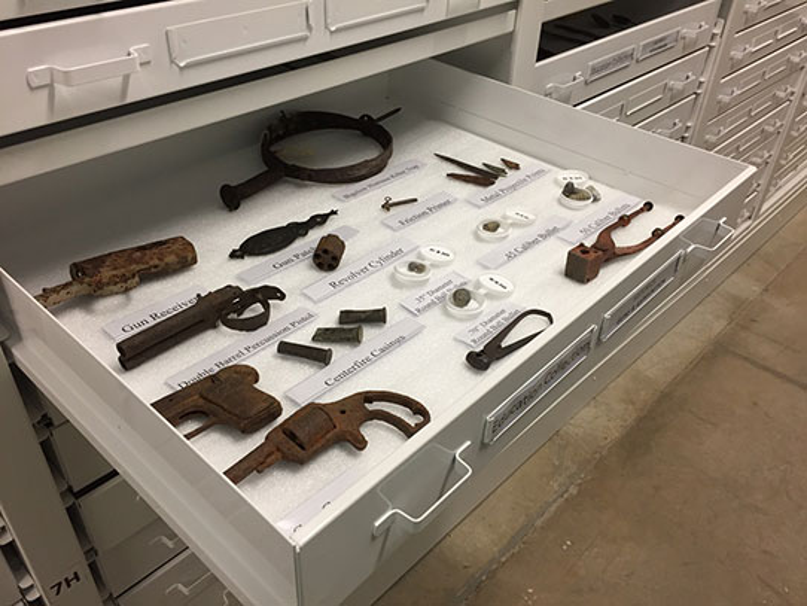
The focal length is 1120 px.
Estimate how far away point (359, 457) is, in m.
0.975
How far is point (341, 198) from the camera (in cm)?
132.9
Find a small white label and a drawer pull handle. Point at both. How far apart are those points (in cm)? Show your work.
Small white label: at (243, 347), depth ≈ 107.7 cm
Drawer pull handle: at (90, 70), depth ≈ 97.7 cm
Offset across the image ≈ 27.3 cm
Depth offset = 107.7 - 97.7 = 10.0 cm
Distance = √(offset across the image² + depth offset²) = √(27.3² + 10.0²) = 29.1 cm
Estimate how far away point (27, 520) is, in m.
1.230
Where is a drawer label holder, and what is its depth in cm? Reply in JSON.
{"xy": [538, 386], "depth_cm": 101.3}
